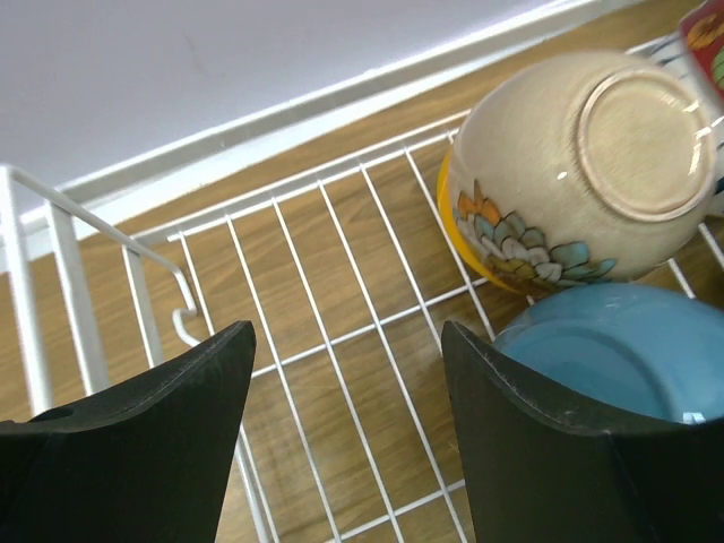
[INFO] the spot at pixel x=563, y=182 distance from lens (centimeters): 16
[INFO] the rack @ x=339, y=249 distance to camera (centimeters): 28
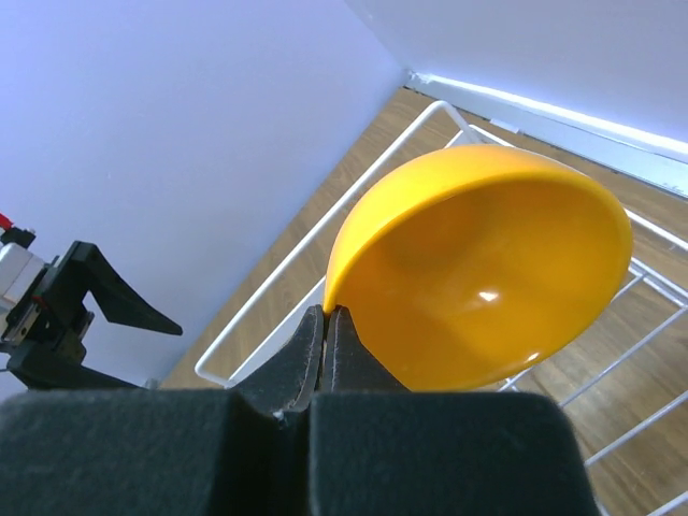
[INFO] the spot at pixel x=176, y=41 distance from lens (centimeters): 56
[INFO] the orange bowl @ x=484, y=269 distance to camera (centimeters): 18
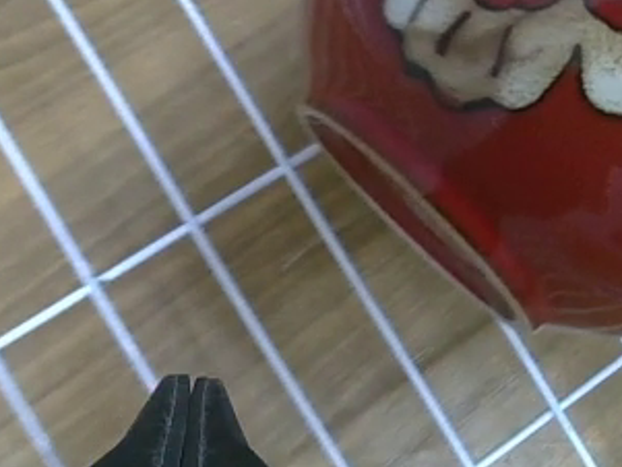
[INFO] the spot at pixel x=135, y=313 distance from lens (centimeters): 22
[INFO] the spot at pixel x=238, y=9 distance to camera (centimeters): 24
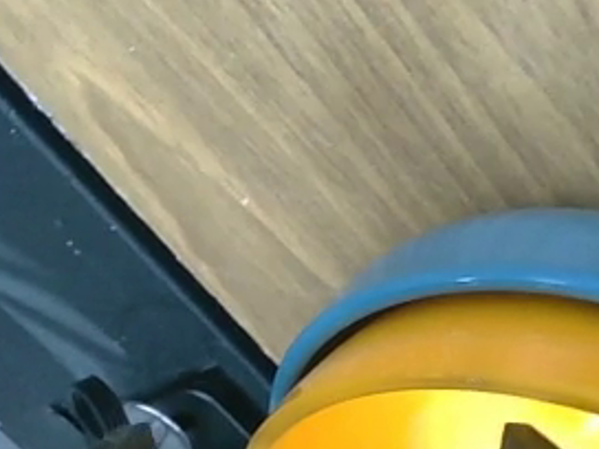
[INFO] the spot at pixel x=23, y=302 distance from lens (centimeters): 26
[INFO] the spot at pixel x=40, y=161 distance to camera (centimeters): 23
